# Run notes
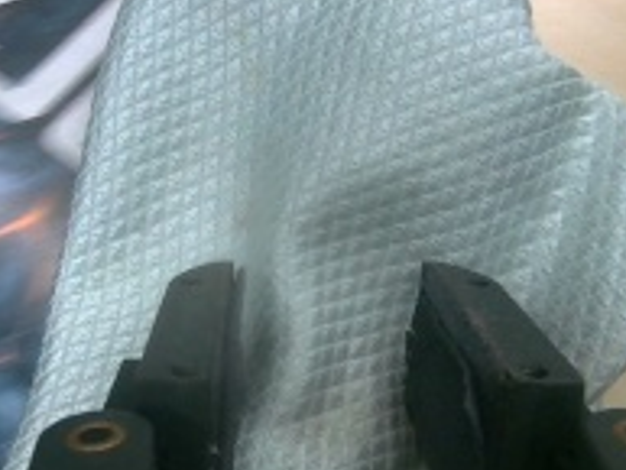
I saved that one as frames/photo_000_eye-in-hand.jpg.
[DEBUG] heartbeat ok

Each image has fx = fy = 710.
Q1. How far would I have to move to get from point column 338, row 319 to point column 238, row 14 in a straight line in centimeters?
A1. roughly 4.8 cm

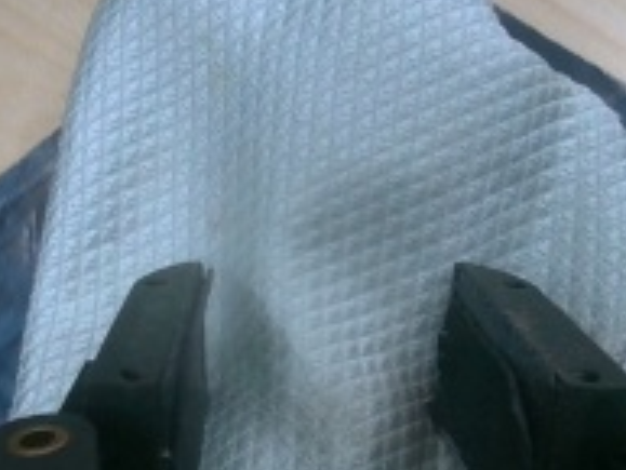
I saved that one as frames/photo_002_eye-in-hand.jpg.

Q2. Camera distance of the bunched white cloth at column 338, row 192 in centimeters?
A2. Estimated at 9.7 cm.

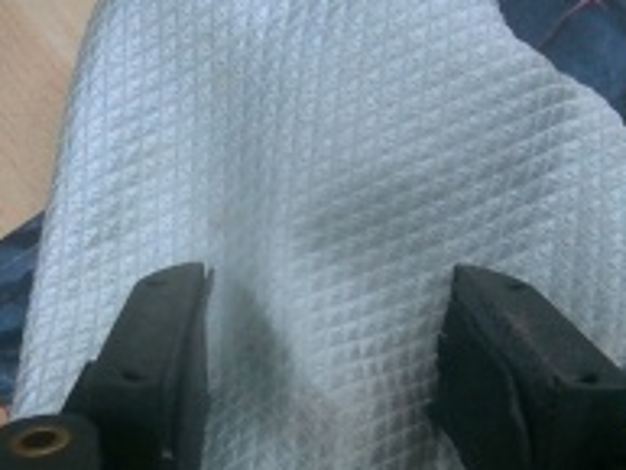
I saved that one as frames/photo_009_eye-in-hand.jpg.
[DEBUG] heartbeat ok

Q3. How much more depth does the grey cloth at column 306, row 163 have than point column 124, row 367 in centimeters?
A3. By about 2.9 cm.

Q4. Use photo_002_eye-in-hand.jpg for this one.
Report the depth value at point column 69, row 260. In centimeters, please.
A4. Approximately 9.6 cm.

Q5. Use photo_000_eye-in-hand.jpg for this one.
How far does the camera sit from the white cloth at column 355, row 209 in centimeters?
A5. That's 10.1 cm.

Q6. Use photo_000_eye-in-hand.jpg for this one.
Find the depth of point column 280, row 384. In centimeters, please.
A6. Approximately 9.4 cm.

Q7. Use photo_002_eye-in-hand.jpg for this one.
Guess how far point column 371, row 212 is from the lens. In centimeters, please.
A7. About 9.7 cm.

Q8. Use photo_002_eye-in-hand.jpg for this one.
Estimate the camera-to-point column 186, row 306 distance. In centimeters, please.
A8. I'd say 8.1 cm.

